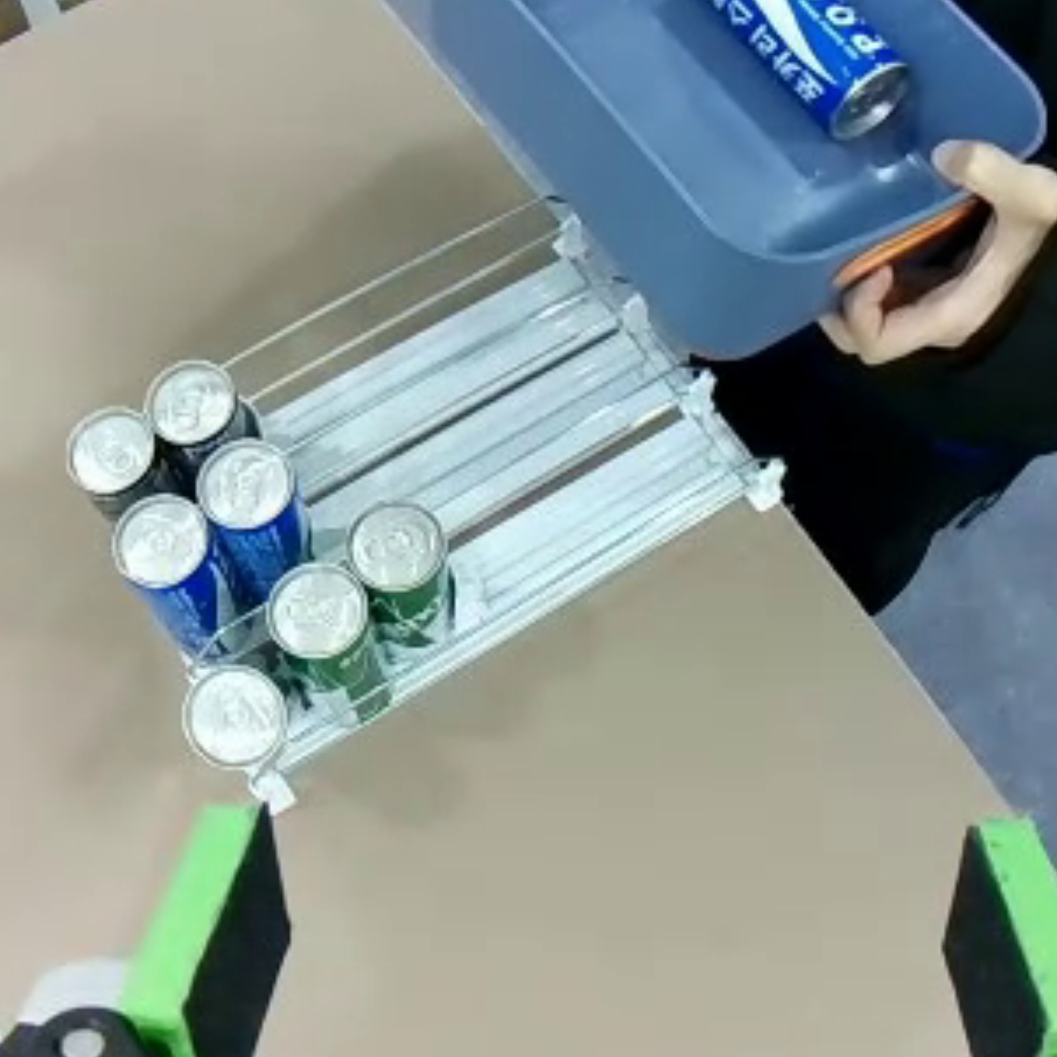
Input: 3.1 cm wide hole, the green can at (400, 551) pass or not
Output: nope
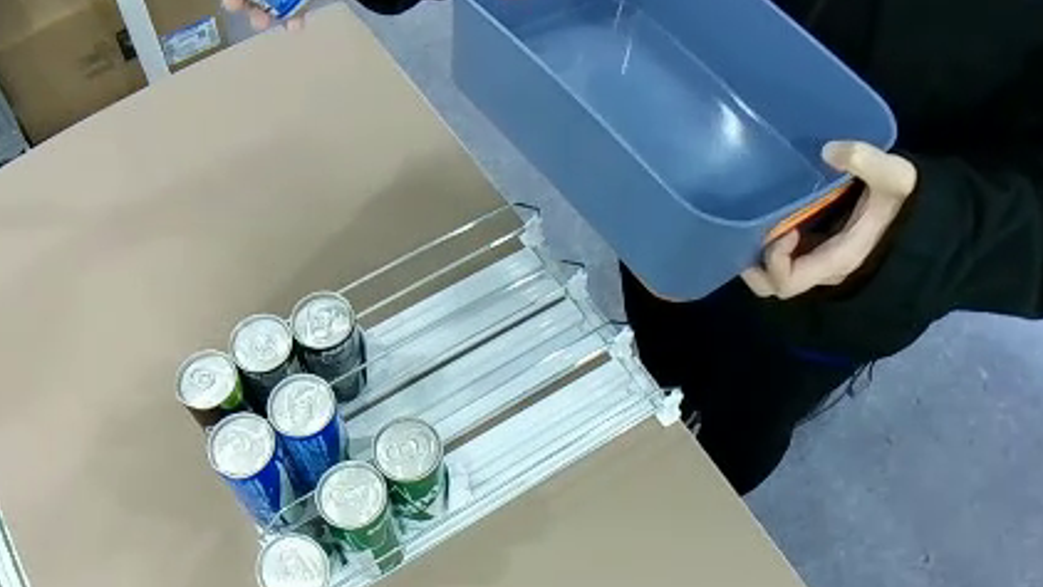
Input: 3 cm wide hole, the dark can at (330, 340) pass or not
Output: nope
